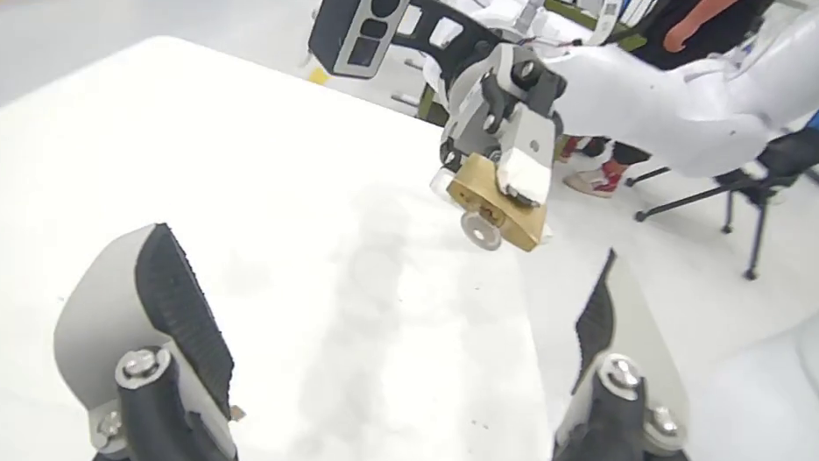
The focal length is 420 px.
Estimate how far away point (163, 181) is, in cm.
41.2
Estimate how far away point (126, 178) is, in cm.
40.0
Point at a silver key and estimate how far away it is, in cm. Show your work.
Location: (482, 229)
Opposite edges: (461, 216), (499, 246)
Apparent size = √((499 − 461)² + (246 − 216)²) = 48 px
True size ≈ 1.9 cm
Depth = focal length × true size ÷ apparent size = 420 × 1.9 ÷ 48 = 16.6 cm
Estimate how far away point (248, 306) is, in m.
0.338
